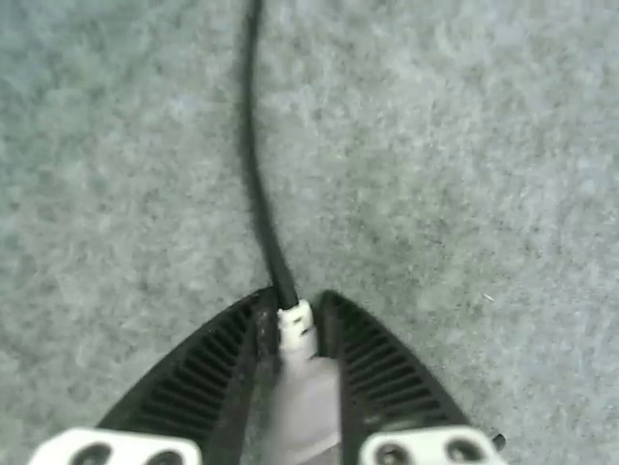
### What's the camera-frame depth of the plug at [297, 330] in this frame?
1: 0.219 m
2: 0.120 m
2

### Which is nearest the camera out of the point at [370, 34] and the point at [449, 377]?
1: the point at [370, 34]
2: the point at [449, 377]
1

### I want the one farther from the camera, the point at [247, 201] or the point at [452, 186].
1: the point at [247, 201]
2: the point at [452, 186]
2

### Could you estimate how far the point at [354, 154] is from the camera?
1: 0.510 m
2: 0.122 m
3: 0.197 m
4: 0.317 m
2

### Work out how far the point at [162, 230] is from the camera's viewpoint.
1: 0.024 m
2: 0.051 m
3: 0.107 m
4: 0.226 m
3

